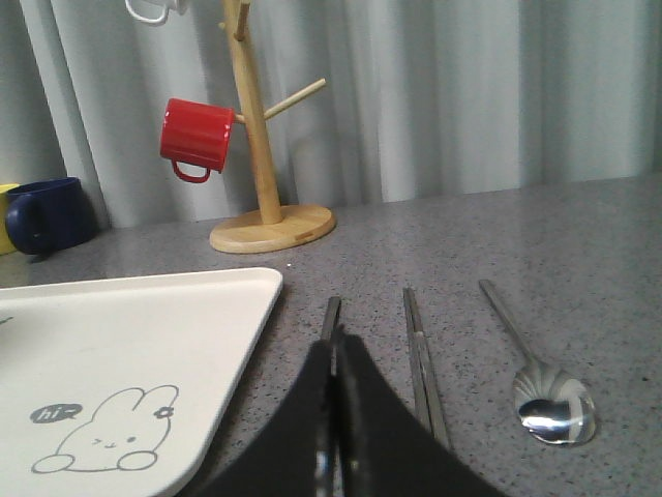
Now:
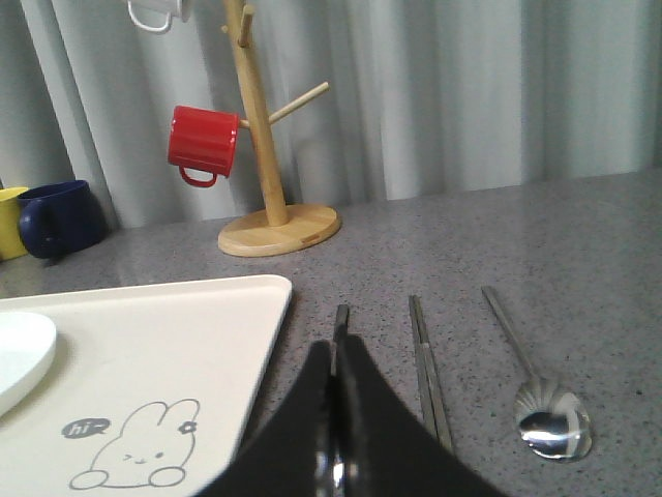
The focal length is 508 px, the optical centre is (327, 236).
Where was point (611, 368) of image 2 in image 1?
[615, 356]
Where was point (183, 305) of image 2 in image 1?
[170, 298]
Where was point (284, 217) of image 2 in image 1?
[278, 216]
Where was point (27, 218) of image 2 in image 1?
[15, 213]
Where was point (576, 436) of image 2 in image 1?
[579, 422]
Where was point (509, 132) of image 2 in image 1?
[507, 134]
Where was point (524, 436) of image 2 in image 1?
[524, 422]
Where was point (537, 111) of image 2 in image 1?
[535, 114]
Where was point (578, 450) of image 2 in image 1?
[582, 436]
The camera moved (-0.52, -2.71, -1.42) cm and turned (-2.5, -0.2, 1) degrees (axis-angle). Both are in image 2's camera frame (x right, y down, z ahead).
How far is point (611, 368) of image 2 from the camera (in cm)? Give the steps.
Same point in image 1: (615, 356)
Lens distortion: small
With the camera's turn undone = (615, 356) rotated by (2.5, 0.2, -1) degrees = (617, 328)
Shift in y = 328 - 368 = -40 px
Pixels from centre = 328 - 236 = 92 px
Depth = (focal length * move down - pixels from centre * move ahead) / shift = (508 * (-2.71) - 92 * (-1.42)) / (-40) = (-1376.68 - (-130.64)) / (-40) = -1246.04 / (-40) = 31.2 cm
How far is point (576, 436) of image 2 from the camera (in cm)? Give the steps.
Same point in image 1: (579, 422)
Lens distortion: small
With the camera's turn undone = (579, 422) rotated by (2.5, 0.2, -1) degrees = (580, 393)
Shift in y = 393 - 436 = -43 px
Pixels from centre = 393 - 236 = 157 px
Depth = (focal length * move down - pixels from centre * move ahead) / shift = (508 * (-2.71) - 157 * (-1.42)) / (-43) = (-1376.68 - (-222.94)) / (-43) = -1153.74 / (-43) = 26.8 cm
